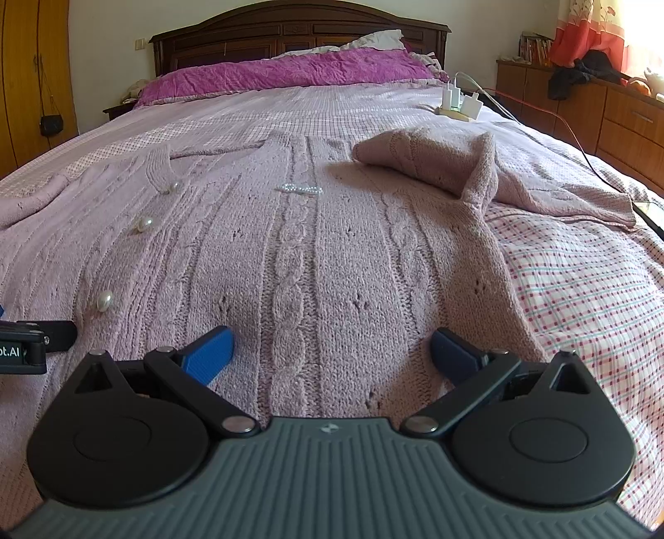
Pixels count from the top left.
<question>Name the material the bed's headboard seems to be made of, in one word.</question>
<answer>Wood</answer>
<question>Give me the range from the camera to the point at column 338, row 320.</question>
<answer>About 0.144 m.</answer>
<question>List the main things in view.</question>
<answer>Knitted cardigan, bed, magenta bedding, power adapter with cables, wooden cabinets, curtain, gripper</answer>
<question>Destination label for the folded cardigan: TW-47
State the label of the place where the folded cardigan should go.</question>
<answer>TW-47</answer>
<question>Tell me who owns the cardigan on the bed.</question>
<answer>I can't tell who owns the cardigan from the photo.</answer>
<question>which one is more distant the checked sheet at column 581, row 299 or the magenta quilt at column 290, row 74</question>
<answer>The magenta quilt.</answer>
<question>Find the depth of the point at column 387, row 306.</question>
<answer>About 0.149 m.</answer>
